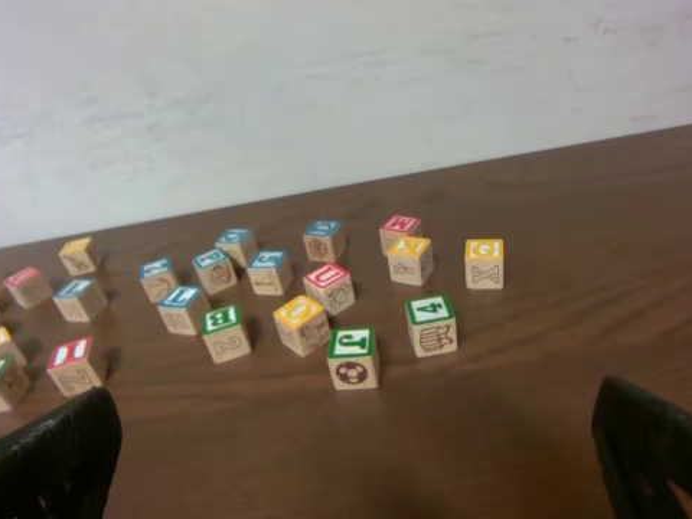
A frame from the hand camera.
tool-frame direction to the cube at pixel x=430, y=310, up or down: Down
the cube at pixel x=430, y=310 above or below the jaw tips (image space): Above
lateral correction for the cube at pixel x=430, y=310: Right
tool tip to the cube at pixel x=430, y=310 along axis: 21 centimeters
